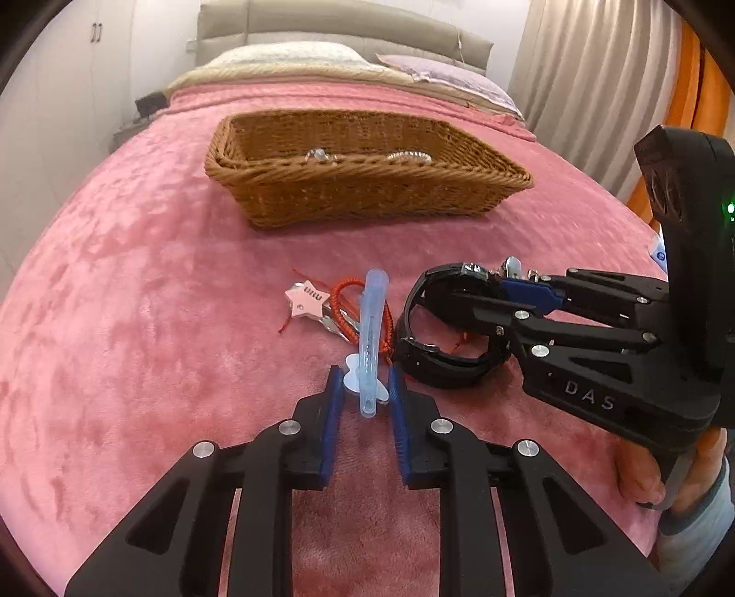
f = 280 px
- Estimate the camera's range to the blue hair clip at pixel <372, 322>. Give it in inches.
- 5.5 inches
- Estimate the camera's range to the surface at <483, 123>. Give it in inches.
- 37.1 inches
- Estimate the camera's range to the surface at <507, 147>. Give it in inches.
- 26.1 inches
- Estimate the camera's range to the surface at <254, 136>. Give it in inches.
- 9.9 inches
- Estimate the camera's range to the surface at <240, 116>. Give it in inches.
- 9.0 inches
- Estimate the camera's range to the surface at <199, 181>. Give it in inches.
- 9.4 inches
